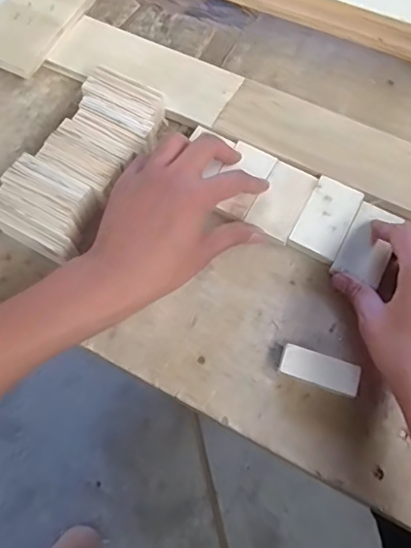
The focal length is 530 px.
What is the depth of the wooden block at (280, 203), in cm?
48.0
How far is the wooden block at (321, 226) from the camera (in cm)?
47.0
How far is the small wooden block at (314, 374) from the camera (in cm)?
40.9
